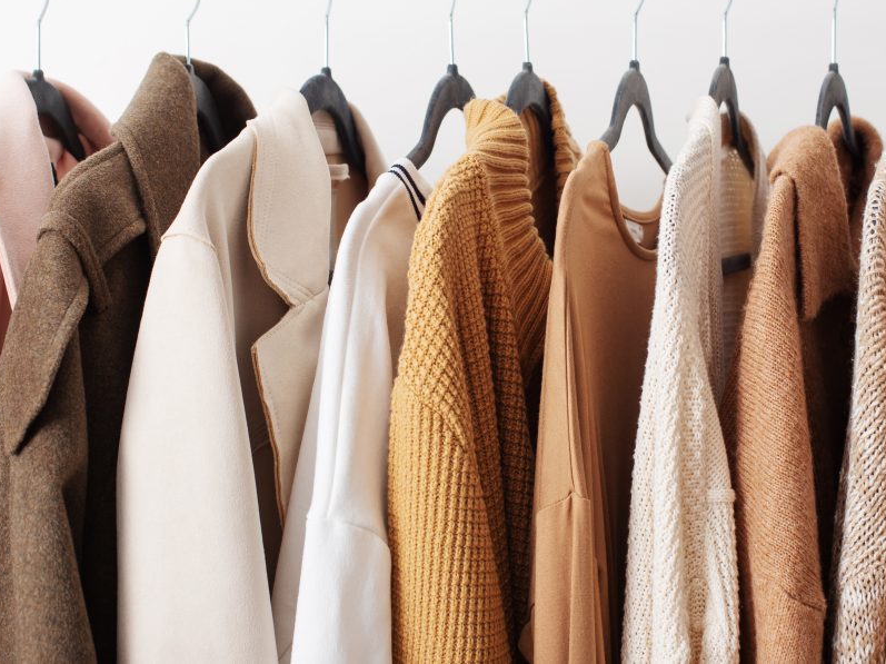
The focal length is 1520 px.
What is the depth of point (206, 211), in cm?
119.9
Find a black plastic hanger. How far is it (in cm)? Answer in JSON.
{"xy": [446, 88], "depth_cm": 136.5}
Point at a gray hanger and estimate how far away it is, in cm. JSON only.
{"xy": [728, 80], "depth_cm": 139.8}
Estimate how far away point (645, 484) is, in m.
1.165
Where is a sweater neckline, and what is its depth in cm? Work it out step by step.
Position in the image: (518, 207)
Edges: (505, 105), (531, 369)
Size in pixels = √((531 − 505)² + (369 − 105)²) = 265 px
True size ≈ 21.9 cm
Distance = focal length × true size / size in pixels = 1520 × 21.9 / 265 = 125.6 cm
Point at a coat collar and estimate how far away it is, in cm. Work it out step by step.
Position in the image: (289, 266)
Edges: (282, 522), (292, 91)
Size in pixels = √((292 − 282)² + (522 − 91)²) = 431 px
True size ≈ 35.8 cm
Distance = focal length × true size / size in pixels = 1520 × 35.8 / 431 = 126.3 cm
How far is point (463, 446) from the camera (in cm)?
111.8
